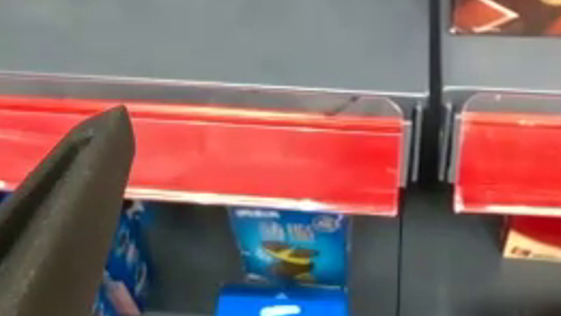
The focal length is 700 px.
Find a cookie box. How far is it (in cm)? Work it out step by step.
Position in the image: (291, 241)
Edges: (240, 244), (347, 249)
Size in pixels = √((347 - 240)² + (249 - 244)²) = 107 px
Real size ≈ 9.8 cm
Distance = focal length · real size / size in pixels = 700 · 9.8 / 107 = 64.1 cm
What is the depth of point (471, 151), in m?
0.287
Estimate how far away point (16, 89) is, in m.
0.276
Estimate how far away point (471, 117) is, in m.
0.279
